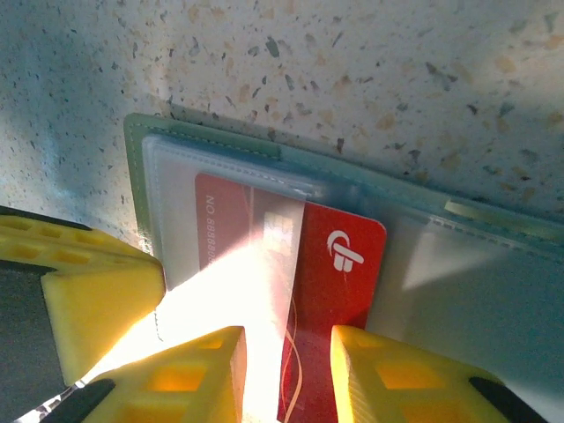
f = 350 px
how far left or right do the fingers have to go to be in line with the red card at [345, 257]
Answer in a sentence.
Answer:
Relative to the jaws, the side-to-side position of the red card at [345, 257] is 0.013 m to the right.
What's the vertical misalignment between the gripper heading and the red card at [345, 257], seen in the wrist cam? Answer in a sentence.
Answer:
Looking through the wrist camera, the vertical separation between the gripper's forward line and the red card at [345, 257] is 0.027 m up.
